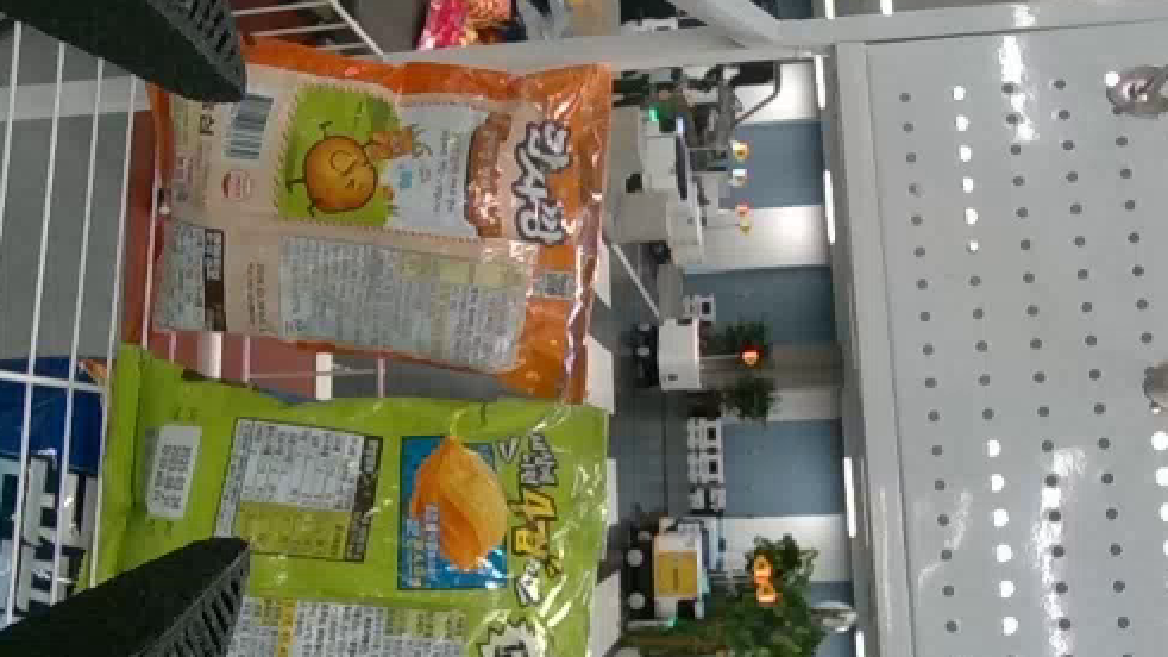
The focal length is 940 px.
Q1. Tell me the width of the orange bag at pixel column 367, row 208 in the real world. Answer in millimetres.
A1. Roughly 136 millimetres.

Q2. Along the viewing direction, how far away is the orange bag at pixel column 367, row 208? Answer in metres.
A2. Approximately 0.427 metres.

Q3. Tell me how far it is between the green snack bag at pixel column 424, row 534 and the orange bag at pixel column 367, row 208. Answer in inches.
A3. 5.9 inches

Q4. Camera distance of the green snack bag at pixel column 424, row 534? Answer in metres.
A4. Somewhere near 0.425 metres.

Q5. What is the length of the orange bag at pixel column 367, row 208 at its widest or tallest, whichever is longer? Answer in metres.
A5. Looks like 0.201 metres.

